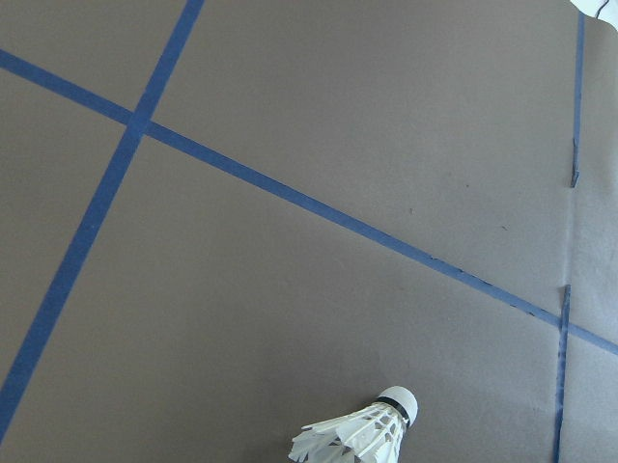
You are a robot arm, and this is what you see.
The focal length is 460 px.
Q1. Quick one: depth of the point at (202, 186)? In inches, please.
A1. roughly 11.3 in

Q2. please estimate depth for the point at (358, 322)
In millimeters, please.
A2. roughly 321 mm

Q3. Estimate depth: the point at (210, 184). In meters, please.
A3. roughly 0.290 m

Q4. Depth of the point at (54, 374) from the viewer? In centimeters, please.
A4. roughly 23.0 cm

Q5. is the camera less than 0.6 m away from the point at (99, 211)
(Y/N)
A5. Y

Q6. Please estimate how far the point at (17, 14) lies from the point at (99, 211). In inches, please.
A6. roughly 4.8 in

